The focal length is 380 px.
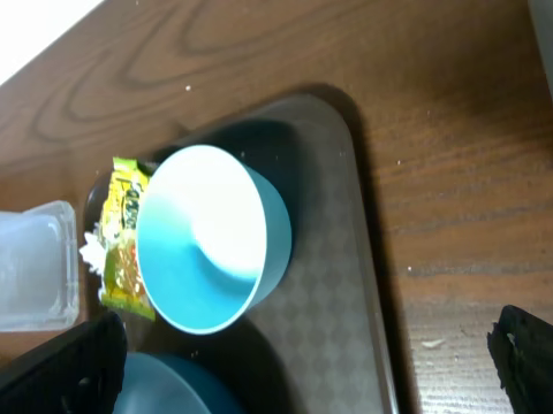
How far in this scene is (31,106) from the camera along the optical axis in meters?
0.518

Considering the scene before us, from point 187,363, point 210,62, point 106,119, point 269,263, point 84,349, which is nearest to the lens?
point 84,349

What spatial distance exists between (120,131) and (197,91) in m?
0.114

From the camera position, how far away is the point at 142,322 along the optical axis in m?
0.346

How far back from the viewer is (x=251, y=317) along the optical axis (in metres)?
0.274

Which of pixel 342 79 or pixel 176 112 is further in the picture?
pixel 176 112

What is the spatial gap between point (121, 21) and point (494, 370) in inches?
17.80

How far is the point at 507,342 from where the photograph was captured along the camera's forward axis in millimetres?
84

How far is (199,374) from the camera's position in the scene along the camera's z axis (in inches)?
10.75

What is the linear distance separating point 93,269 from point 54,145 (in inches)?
8.16

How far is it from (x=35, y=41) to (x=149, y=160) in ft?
0.939

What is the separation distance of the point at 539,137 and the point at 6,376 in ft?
0.719

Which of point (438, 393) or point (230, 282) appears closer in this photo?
point (438, 393)

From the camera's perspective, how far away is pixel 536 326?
7.5 cm

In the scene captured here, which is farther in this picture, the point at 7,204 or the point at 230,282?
the point at 7,204

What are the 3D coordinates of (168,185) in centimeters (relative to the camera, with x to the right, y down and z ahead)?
(-7.7, -1.5, 27.6)

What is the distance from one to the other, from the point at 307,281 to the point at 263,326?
0.050 m

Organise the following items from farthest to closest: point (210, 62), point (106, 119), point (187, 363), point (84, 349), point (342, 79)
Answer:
1. point (106, 119)
2. point (210, 62)
3. point (187, 363)
4. point (342, 79)
5. point (84, 349)

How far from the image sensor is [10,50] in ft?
1.653

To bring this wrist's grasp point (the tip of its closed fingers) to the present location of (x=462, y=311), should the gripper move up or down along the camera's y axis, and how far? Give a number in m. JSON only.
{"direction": "down", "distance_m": 0.021}

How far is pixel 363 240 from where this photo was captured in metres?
0.224

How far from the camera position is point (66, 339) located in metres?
0.082

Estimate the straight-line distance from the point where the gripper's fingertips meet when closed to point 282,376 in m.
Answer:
0.180

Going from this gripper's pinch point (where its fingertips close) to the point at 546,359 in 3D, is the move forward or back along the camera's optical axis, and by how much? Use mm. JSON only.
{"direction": "back", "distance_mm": 24}

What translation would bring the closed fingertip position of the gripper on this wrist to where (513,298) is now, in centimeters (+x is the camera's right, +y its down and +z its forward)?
(11.3, 1.2, 8.4)

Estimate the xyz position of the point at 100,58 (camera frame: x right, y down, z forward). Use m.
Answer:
(-0.194, -0.165, 0.425)

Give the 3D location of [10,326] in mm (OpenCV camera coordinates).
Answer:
(-262, 118, 387)
